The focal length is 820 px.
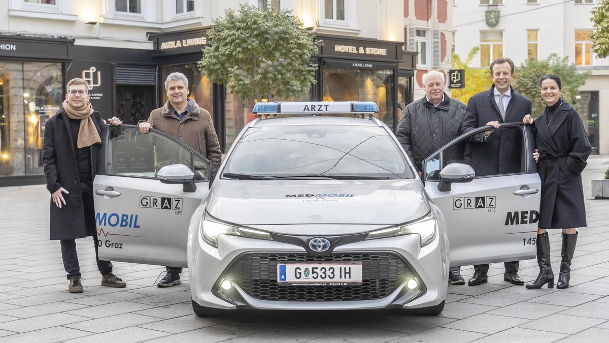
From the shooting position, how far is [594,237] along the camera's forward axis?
34.9 feet

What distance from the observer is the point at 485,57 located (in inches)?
1886

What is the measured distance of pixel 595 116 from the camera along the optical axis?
45.2 metres

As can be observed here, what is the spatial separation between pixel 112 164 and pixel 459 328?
3.43 meters

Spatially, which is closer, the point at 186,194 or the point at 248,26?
the point at 186,194

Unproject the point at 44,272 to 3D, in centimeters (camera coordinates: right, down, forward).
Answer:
(-268, 104, 848)

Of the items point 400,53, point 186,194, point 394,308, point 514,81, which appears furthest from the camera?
point 514,81

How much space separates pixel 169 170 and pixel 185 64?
61.1ft

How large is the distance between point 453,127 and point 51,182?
3.76 m

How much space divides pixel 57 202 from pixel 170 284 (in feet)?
4.14

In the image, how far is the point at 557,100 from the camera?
7.29 m

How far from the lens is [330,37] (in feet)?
86.2

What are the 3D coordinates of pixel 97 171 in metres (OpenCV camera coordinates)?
(-1.82, 0.00, 7.24)

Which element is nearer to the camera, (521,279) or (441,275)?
(441,275)

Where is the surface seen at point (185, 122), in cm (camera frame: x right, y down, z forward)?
(-115, -48, 797)

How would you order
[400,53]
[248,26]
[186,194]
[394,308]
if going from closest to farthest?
[394,308]
[186,194]
[248,26]
[400,53]

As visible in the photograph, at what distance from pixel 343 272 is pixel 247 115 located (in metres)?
19.5

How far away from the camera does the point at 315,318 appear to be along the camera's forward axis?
19.8ft

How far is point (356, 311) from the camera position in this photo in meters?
6.10

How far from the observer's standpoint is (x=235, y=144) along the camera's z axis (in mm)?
6738

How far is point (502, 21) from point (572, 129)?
42487mm

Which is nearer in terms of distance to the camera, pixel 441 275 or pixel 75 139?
pixel 441 275

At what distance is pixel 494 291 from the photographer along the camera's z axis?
7.14m
